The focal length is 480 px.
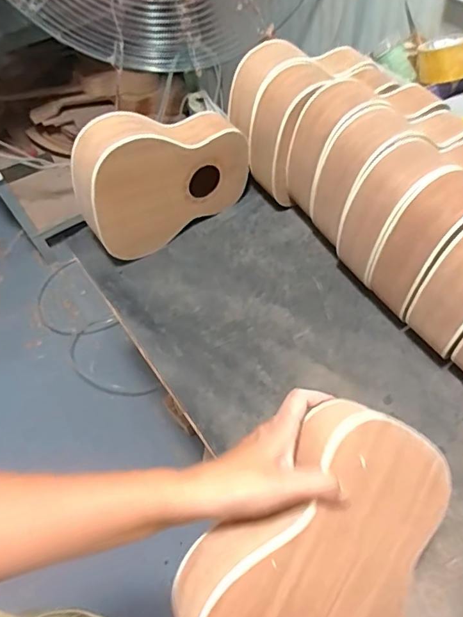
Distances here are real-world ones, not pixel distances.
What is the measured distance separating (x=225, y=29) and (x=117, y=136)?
740mm

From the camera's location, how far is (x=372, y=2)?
39.93 inches

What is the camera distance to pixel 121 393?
1.575 meters

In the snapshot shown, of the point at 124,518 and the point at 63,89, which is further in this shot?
the point at 63,89

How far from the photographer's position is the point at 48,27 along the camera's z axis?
118.2 centimetres

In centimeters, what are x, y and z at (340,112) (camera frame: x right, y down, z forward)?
(14.7, -25.9, 63.2)

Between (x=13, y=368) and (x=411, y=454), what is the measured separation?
1551 mm

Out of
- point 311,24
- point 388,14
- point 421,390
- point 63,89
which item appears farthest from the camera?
point 63,89

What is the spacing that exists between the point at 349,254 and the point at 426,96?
0.284m

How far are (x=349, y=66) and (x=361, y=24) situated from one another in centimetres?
36.8

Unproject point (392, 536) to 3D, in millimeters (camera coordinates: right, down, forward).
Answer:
(143, 201, 401)

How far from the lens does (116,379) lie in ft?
5.209

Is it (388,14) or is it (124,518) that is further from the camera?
(388,14)

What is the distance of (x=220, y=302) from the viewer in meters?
0.738

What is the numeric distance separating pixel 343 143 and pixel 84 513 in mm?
523

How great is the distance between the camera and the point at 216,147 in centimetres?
73.2

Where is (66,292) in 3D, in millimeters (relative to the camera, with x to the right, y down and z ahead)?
(-602, -53, 1818)

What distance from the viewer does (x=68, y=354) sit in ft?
5.497

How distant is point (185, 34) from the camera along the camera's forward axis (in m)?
1.136

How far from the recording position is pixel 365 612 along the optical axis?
1.286 ft

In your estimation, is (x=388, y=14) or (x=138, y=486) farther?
(x=388, y=14)

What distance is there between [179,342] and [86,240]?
0.258m

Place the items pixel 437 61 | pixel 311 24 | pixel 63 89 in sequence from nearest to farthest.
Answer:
pixel 437 61 → pixel 311 24 → pixel 63 89
